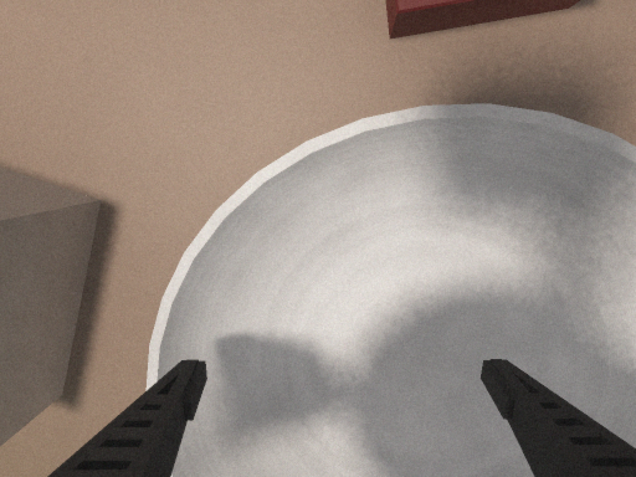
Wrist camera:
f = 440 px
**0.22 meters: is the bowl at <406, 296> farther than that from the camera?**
No

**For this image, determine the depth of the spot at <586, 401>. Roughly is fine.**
Approximately 0.15 meters

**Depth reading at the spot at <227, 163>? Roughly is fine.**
Approximately 0.15 meters

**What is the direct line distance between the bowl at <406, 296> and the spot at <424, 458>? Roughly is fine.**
Approximately 0.06 meters

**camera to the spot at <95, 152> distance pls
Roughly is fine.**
Approximately 0.15 meters

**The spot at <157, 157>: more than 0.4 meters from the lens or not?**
No

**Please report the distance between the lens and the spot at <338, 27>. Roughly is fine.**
Approximately 0.14 meters

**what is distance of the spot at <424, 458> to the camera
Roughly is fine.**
Approximately 0.16 meters

